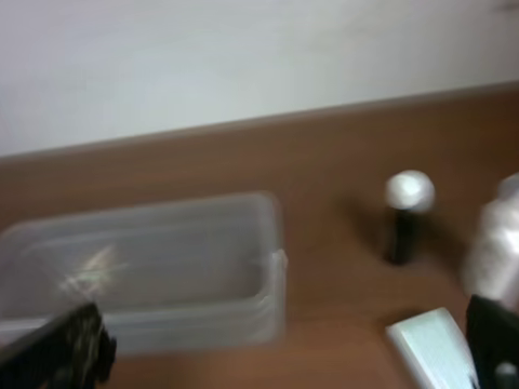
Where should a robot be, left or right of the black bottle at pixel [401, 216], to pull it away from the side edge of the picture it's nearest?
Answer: Left.
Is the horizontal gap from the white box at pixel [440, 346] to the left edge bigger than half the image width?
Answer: Yes.
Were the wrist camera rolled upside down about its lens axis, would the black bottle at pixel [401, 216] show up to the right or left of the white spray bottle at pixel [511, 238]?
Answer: Right.
